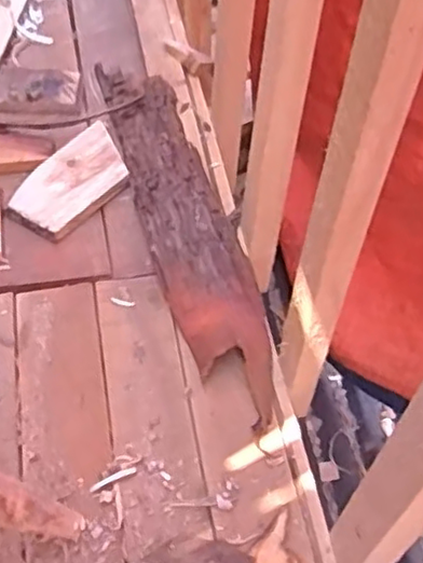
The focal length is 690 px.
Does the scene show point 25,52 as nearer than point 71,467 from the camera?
No

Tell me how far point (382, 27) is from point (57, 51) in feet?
2.497

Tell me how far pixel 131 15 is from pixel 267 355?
648 mm

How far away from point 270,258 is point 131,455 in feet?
1.018

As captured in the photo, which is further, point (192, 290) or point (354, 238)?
point (192, 290)

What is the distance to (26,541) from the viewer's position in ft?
2.025

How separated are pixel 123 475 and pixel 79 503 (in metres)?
0.050

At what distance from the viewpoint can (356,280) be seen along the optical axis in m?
1.237

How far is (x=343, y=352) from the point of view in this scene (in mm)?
1267

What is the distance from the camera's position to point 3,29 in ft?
3.495

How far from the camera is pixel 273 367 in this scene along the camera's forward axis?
2.412 feet

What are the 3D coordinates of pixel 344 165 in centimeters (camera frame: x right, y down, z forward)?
(9.3, -7.9, 50.1)

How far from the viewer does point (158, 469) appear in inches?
25.99

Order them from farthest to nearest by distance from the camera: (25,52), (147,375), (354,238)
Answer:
(25,52) > (147,375) > (354,238)

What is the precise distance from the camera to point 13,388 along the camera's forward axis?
712mm

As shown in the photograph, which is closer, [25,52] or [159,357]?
[159,357]

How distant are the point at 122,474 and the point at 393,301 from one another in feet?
2.339

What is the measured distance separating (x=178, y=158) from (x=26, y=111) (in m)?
0.229

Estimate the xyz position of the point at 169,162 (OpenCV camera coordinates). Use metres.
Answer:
(-0.052, -0.144, 0.884)

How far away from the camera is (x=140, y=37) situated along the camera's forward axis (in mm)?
1087

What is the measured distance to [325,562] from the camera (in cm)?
60.8

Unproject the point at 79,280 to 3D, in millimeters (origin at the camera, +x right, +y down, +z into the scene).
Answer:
(-152, 1, 802)

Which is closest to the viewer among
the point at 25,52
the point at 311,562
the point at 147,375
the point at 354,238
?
the point at 354,238
